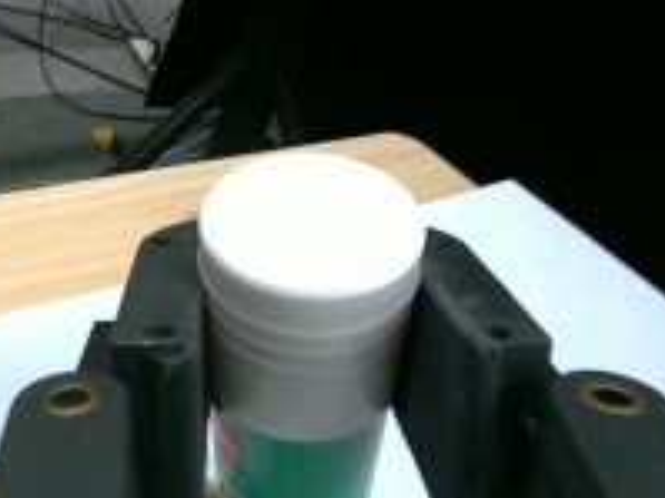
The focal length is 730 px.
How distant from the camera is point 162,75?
1440mm

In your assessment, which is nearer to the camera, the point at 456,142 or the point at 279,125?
the point at 456,142

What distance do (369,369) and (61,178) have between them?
147.0 cm

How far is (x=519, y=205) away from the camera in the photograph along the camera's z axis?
507 millimetres

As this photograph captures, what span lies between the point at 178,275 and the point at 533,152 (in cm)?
101.4

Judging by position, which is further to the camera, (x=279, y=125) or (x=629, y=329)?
(x=279, y=125)

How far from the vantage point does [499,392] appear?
78 millimetres

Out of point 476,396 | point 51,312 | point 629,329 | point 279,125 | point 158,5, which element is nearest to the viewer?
point 476,396

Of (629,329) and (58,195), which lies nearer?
(58,195)

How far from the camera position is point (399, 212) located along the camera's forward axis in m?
0.092

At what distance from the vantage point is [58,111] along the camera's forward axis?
161.1cm

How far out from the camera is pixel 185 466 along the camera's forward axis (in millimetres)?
78

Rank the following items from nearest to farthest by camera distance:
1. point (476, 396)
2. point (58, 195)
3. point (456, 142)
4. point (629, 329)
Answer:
point (476, 396), point (58, 195), point (629, 329), point (456, 142)

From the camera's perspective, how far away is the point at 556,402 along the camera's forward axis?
7.3cm

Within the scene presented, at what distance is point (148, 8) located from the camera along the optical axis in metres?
2.058

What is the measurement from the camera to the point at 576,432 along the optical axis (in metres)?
0.068

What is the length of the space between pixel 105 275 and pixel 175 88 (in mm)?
1181

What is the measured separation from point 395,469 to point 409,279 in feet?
0.743

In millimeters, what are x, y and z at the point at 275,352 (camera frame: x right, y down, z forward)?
(-7, 12, 85)

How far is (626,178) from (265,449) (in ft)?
3.137

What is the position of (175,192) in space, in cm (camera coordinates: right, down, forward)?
(-9.3, -3.3, 41.8)

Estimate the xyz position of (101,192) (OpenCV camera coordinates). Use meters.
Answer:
(-0.130, -0.032, 0.394)

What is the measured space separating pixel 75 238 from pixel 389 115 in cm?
91.5
